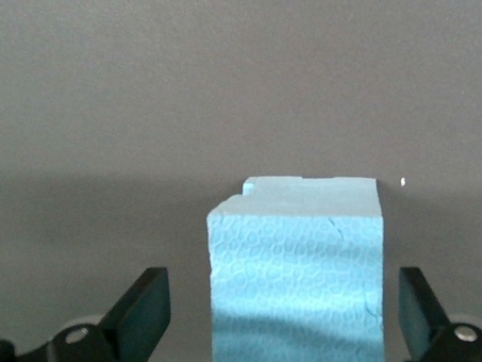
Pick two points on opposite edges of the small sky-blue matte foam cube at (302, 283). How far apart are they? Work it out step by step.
Actual size ≈ 5.6 cm
Endpoints: (210, 284), (383, 283)
Apparent size = √((383 - 210)² + (284 - 283)²) = 173 px
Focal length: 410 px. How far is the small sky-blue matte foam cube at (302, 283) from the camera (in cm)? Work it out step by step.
Distance = focal length × actual size / apparent size = 410 × 5.6 / 173 = 13.3 cm
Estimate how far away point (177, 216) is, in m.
0.201
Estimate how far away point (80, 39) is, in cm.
19.6
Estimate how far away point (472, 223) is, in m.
0.192
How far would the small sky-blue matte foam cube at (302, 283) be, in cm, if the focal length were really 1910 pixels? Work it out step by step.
Distance = focal length × actual size / apparent size = 1910 × 5.6 / 173 = 61.8 cm
